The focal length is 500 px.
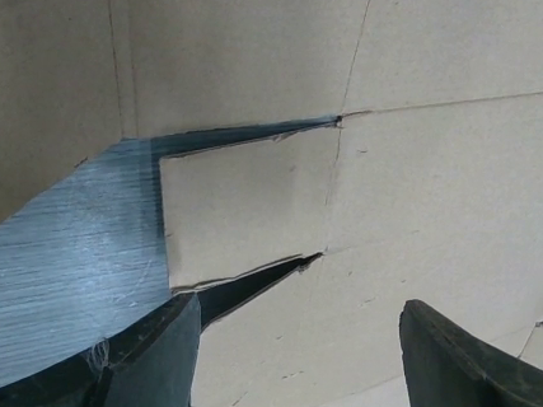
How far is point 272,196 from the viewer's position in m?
0.165

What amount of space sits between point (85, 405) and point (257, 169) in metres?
0.092

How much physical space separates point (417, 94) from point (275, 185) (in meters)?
0.054

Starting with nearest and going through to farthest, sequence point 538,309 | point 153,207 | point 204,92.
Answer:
point 204,92 → point 153,207 → point 538,309

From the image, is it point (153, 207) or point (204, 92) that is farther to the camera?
point (153, 207)

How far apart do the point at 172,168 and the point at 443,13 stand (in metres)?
0.087

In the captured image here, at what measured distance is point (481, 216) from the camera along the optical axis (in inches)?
9.13

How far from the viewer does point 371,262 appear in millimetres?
222

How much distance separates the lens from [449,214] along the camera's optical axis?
0.219m

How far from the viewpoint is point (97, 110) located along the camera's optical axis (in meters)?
0.116

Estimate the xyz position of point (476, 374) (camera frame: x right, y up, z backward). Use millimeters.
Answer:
(36, -30, -82)

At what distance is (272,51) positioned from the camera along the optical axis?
0.424 feet

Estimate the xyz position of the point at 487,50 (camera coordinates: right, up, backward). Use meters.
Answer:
(0.069, 0.049, -0.158)

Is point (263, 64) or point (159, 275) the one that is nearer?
point (263, 64)

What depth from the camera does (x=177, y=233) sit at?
0.153 m

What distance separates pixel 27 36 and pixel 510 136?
0.172 m

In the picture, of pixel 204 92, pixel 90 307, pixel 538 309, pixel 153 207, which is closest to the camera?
pixel 204 92

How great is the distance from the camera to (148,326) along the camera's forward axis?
0.114 metres

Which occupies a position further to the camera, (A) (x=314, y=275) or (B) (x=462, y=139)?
(A) (x=314, y=275)

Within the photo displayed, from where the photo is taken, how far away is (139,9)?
0.111 metres

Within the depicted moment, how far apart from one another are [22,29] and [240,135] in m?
0.064

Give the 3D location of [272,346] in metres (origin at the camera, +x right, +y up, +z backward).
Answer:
(0.001, -0.068, -0.234)

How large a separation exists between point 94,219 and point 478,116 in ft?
0.443
